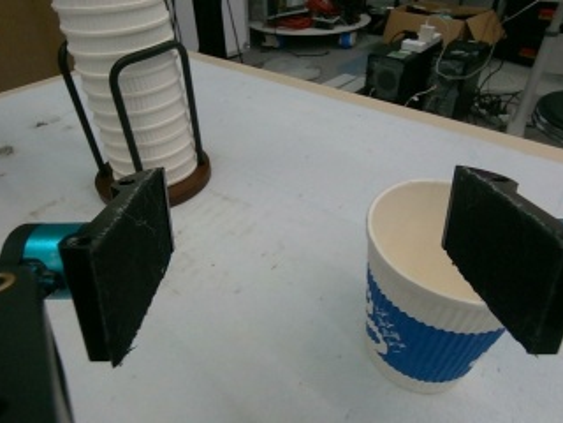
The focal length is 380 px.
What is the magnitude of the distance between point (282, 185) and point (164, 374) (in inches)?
7.60

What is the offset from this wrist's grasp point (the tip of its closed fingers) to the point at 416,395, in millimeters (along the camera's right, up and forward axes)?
(63, -91, 89)

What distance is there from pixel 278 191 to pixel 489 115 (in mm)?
1838

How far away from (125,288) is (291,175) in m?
0.29

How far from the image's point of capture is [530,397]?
19.9 cm

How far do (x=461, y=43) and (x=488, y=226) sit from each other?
1.93 meters

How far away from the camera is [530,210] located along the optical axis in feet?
0.26

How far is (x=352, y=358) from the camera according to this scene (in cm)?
21.9

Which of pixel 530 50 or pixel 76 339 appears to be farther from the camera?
pixel 530 50

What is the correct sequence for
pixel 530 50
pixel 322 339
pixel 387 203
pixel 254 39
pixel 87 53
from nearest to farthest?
pixel 387 203
pixel 322 339
pixel 87 53
pixel 530 50
pixel 254 39

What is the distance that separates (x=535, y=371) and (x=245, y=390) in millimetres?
160

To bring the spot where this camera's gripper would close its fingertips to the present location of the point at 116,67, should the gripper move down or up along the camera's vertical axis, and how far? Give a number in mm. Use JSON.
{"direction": "up", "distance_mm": 103}

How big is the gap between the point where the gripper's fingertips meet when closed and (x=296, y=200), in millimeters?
224

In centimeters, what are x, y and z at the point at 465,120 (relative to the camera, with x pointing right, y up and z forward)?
(87.7, 43.4, 182.8)

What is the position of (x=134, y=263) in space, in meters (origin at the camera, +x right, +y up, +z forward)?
(-0.032, -0.011, 0.084)

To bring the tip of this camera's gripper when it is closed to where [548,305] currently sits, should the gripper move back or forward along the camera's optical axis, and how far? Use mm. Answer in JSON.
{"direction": "back", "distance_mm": 40}

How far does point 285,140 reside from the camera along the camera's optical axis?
42.2 centimetres

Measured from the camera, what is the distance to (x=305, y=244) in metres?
0.29

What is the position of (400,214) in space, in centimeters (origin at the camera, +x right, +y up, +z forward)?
(6.1, -0.1, 19.9)

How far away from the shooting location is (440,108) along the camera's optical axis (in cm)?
167.8

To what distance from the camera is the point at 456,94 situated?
1612 millimetres

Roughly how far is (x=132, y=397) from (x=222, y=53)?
151.3 cm

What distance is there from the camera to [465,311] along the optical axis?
0.468ft

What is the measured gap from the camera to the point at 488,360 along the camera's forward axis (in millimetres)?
216

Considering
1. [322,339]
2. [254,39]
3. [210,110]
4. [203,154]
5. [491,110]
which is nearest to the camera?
[322,339]

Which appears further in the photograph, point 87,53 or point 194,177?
point 194,177

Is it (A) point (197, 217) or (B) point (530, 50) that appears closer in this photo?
(A) point (197, 217)
